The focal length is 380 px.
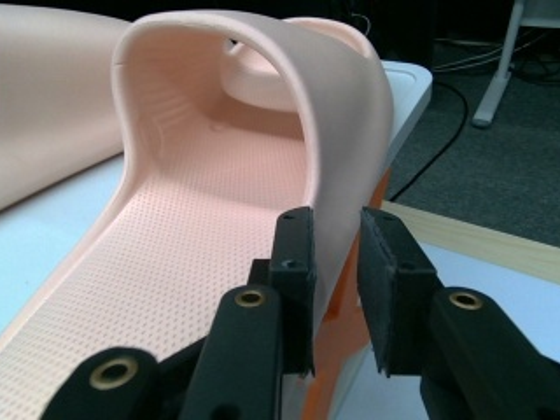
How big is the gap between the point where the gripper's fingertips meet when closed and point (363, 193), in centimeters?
5.0

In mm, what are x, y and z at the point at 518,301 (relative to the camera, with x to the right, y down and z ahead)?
(195, 75, 300)

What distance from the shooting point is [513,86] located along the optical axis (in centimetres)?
164.5

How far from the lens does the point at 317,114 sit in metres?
0.111

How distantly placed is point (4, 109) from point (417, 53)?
1588mm

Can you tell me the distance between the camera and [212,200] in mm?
171

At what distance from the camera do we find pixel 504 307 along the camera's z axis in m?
0.299

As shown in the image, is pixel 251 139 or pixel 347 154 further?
pixel 251 139

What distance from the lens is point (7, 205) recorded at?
8.60 inches

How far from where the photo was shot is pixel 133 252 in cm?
13.2

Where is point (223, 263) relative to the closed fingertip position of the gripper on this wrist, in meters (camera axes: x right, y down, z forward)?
(-0.033, 0.012, 0.021)

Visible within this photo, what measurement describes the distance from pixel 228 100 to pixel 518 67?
2002mm

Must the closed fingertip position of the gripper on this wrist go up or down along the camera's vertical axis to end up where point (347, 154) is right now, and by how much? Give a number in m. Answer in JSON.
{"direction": "up", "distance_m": 0.027}

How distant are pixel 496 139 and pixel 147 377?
1651 millimetres

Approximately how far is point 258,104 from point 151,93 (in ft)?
0.203

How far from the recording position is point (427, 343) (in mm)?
73

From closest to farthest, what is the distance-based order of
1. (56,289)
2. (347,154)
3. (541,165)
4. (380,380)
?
(56,289) → (347,154) → (380,380) → (541,165)

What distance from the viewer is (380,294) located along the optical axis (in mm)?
80

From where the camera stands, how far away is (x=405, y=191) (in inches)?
52.69

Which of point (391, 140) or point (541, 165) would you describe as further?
point (541, 165)

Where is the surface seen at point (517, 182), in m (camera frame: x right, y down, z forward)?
(0.816, -0.094, 1.266)

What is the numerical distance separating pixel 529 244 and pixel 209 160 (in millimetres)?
331

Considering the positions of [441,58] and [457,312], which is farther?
[441,58]

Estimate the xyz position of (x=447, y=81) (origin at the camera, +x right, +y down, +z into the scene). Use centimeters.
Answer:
(79.5, -61.2, 176.5)

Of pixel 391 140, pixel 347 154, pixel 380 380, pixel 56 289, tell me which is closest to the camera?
pixel 56 289

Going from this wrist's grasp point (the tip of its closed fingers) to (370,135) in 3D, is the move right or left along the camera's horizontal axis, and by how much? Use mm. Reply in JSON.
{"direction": "right", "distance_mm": 26}

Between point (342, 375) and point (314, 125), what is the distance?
224 mm
